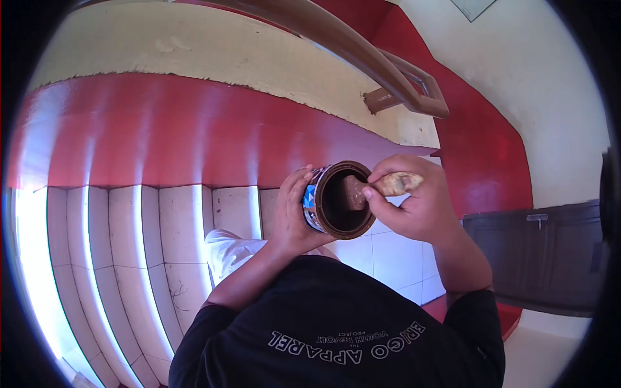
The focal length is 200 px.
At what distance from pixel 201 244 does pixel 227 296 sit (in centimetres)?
77.8

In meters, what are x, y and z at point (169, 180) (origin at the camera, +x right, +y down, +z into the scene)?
(-0.798, -0.097, 0.911)

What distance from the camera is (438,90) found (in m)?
0.45

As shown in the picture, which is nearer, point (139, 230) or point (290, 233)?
point (290, 233)

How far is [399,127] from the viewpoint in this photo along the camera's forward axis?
57.2cm

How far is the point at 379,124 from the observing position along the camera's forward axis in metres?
0.50

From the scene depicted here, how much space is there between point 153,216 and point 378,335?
113.8 cm

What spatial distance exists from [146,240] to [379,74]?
3.739 feet

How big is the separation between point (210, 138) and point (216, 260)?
2.157 feet

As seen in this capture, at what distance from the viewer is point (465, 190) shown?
1.73 m

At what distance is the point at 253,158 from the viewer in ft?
3.78

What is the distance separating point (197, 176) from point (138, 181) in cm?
34.6

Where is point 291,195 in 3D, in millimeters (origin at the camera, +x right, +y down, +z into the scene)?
(-27, -4, 268)

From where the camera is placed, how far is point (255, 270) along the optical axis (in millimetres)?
322

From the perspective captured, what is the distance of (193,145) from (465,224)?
2394 millimetres

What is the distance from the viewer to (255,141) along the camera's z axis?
109.9 centimetres

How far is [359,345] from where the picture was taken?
0.18 m

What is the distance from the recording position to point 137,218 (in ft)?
2.33

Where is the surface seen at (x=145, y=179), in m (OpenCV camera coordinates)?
(-0.924, -0.104, 0.816)
